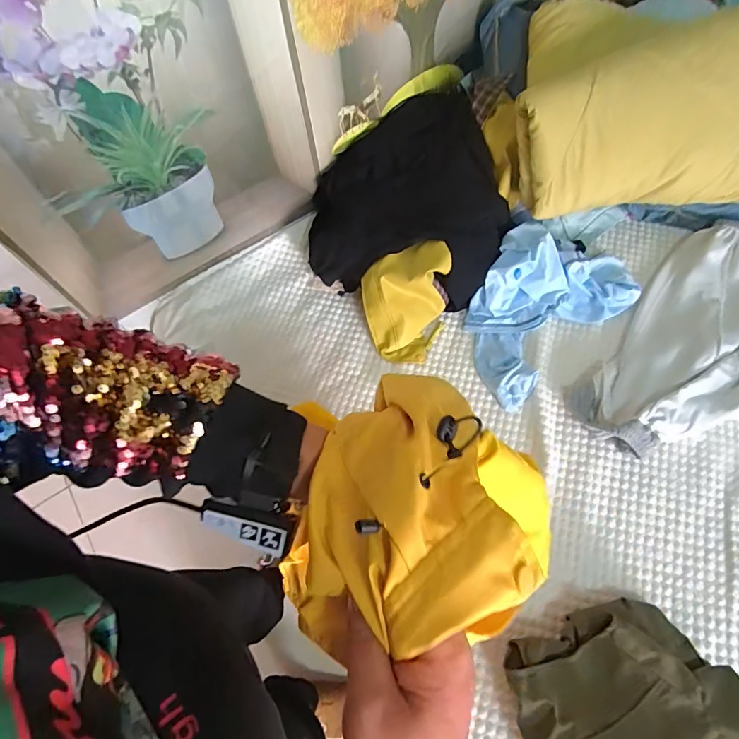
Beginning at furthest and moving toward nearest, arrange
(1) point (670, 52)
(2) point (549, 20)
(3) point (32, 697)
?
(2) point (549, 20), (1) point (670, 52), (3) point (32, 697)

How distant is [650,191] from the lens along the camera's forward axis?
0.927 metres

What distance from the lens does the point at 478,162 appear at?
100.4 cm

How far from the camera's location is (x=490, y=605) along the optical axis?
23.6 cm

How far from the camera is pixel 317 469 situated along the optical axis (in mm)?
315

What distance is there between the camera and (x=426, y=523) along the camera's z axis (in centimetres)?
25.7

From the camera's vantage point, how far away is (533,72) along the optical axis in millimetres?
974

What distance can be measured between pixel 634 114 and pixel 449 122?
369mm

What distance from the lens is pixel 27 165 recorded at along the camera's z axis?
28.74 inches

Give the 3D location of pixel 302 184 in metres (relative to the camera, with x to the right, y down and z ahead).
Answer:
(-0.152, -0.422, 1.057)

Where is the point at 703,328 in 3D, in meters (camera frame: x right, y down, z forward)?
(0.691, -0.084, 0.959)

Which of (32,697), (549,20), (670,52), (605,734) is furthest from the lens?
(549,20)

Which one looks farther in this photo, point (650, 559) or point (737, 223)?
point (737, 223)

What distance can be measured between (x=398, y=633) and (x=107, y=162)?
0.868m

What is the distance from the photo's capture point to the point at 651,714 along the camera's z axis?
0.625 metres

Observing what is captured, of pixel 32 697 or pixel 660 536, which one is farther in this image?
pixel 660 536

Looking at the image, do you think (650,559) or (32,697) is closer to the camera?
(32,697)

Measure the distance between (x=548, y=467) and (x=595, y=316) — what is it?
36.4cm

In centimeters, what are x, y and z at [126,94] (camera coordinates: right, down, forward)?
(-38.4, -43.5, 73.3)

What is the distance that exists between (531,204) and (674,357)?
421mm

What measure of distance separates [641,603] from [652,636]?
6.0 centimetres

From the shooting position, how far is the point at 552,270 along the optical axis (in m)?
0.982

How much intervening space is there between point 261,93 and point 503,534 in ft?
2.946
